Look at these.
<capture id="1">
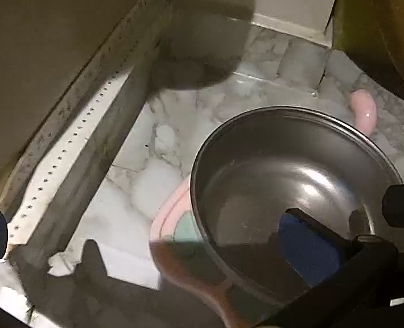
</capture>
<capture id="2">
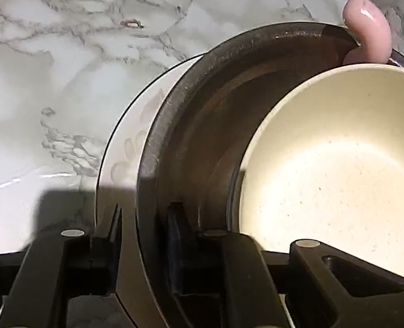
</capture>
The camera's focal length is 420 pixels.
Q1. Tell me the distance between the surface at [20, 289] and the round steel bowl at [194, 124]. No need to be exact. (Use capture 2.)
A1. About 10 centimeters apart.

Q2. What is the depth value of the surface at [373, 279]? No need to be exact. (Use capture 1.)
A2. Roughly 8 centimeters.

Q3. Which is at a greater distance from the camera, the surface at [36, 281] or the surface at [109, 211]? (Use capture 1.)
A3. Farther: the surface at [109, 211]

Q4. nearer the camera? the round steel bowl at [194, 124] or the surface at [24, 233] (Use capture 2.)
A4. The round steel bowl at [194, 124] is closer.

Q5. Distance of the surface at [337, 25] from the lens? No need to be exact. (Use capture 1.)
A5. Close to 40 centimeters.

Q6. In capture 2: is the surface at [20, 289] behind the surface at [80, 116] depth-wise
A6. No.

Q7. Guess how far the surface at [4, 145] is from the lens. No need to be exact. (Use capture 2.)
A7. Roughly 24 centimeters from the viewpoint.

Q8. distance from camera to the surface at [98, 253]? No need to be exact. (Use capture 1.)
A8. It's 26 centimeters away.

